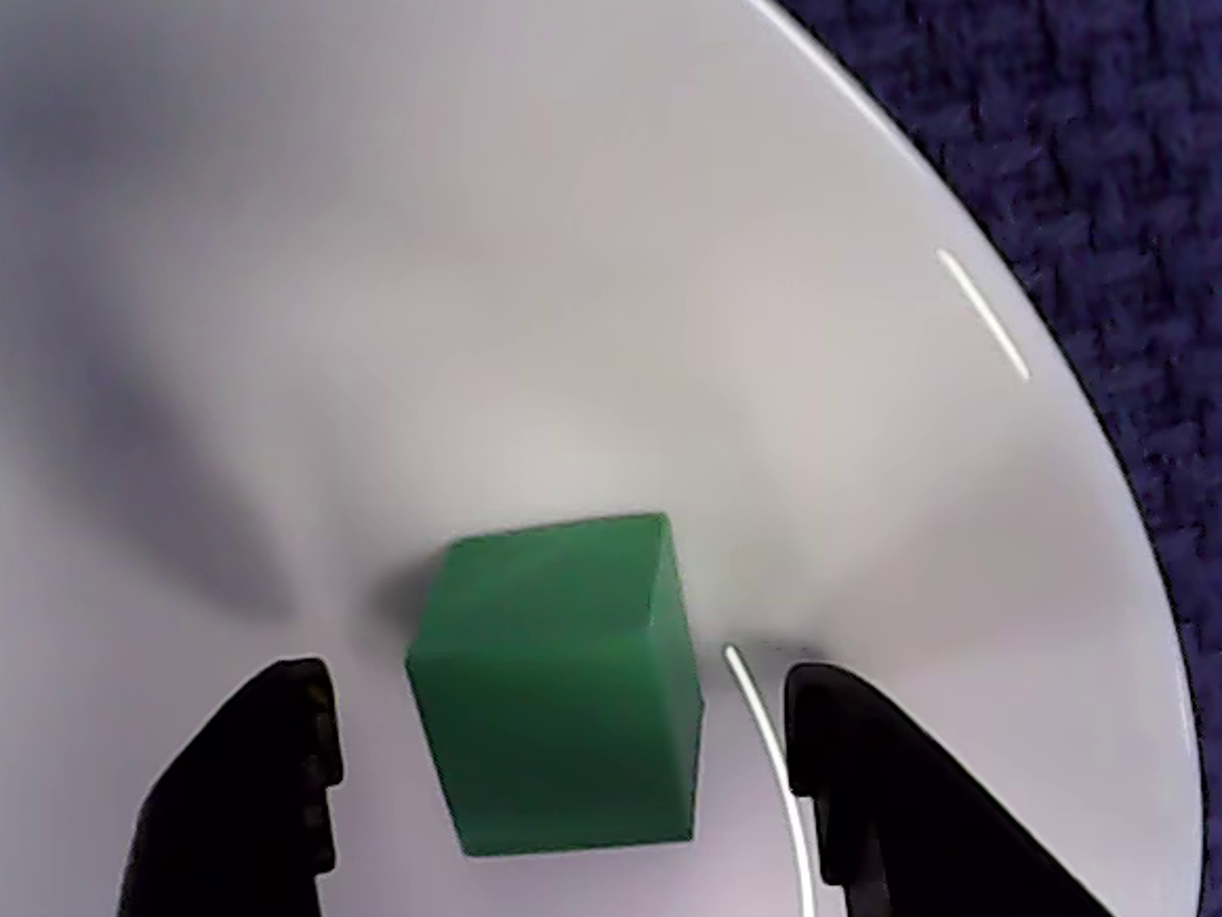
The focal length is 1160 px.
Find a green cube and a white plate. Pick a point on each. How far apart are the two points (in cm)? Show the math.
Green cube: pixel (550, 657), depth ≈ 8.4 cm
White plate: pixel (297, 278), depth ≈ 8.9 cm
Difference in the image plane ≈ 3.6 cm
Depth difference = 8.9 - 8.4 = 0.5 cm
Straight-line distance = √(difference in the image plane² + depth difference²) = √(3.6² + 0.5²) = 3.6 cm
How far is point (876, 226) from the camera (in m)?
0.087
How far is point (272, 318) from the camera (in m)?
0.091
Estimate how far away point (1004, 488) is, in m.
0.095
